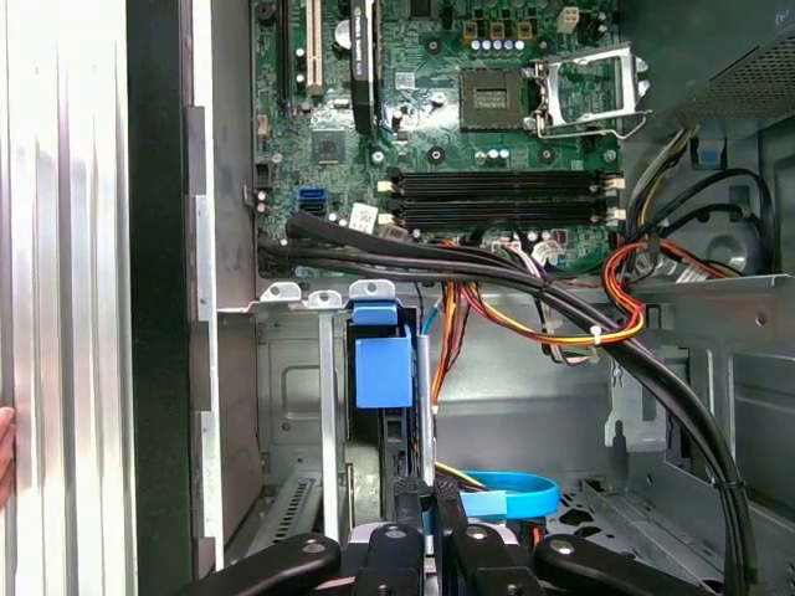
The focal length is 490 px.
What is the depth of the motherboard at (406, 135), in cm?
32.7
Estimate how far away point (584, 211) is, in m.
0.325
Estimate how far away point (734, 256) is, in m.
0.339
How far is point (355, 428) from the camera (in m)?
0.189
